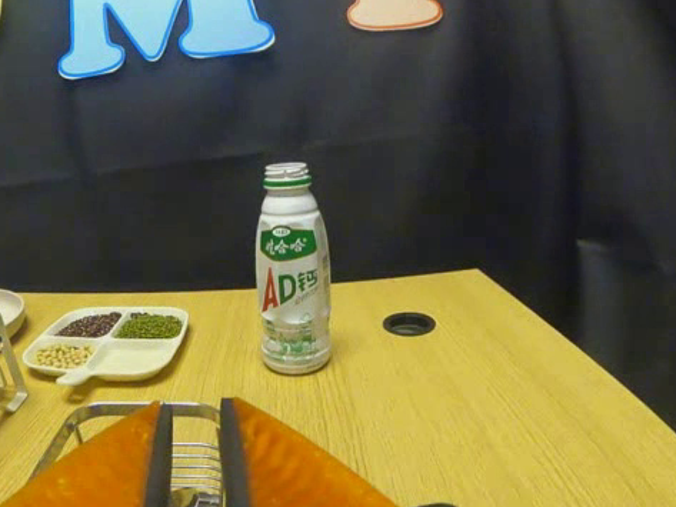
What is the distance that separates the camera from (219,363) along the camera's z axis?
1.359 feet

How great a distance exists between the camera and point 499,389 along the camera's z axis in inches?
13.64

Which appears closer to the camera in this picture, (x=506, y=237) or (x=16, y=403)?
(x=16, y=403)

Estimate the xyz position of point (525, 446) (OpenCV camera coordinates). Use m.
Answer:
(0.136, 0.146, 0.273)

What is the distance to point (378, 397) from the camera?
35.5cm

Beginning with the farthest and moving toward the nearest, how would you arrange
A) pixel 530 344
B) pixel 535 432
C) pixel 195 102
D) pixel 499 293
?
pixel 195 102 > pixel 499 293 > pixel 530 344 > pixel 535 432

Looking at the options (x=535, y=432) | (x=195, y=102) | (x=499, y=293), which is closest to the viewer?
(x=535, y=432)

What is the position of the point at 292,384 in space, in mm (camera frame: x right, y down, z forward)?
(-33, 126, 377)

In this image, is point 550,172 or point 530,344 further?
point 550,172

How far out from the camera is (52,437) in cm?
27.5

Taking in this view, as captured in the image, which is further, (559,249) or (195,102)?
(559,249)

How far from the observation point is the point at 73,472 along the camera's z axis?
3.41 inches

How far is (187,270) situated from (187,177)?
164mm

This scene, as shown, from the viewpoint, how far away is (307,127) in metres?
0.674

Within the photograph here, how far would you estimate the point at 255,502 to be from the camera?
0.087 meters

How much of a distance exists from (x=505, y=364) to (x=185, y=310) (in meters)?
0.368

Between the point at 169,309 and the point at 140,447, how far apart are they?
1.381 feet

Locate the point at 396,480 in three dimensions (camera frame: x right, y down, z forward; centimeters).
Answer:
(4.6, 15.8, 25.6)

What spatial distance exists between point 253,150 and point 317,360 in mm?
404

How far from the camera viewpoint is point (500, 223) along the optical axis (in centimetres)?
77.2

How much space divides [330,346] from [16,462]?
0.917 ft

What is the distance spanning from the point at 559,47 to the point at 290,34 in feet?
1.555

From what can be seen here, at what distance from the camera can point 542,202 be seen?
0.757 m
